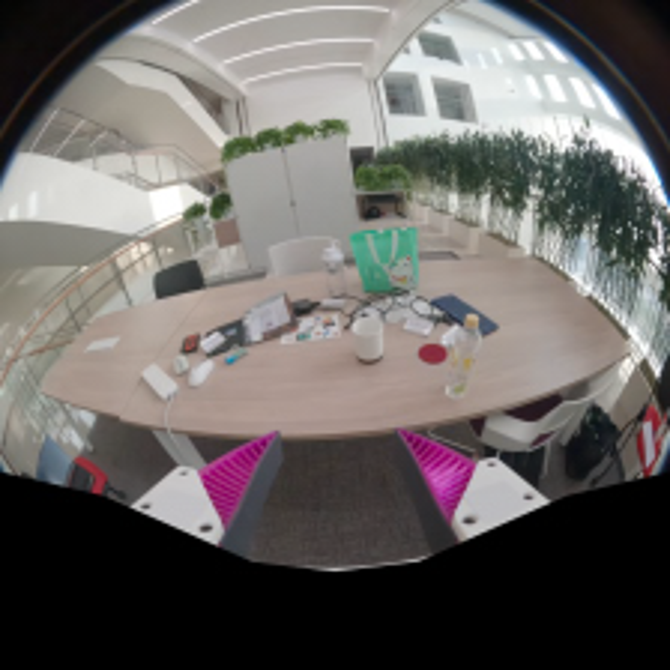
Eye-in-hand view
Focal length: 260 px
### Looking at the green bag, how wide is it?
25.6 centimetres.

### i need the depth for the white cup-like container
70.7 centimetres.

### So how far is the green bag at (384, 261) from the long oval wooden table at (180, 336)?
94.6 centimetres.

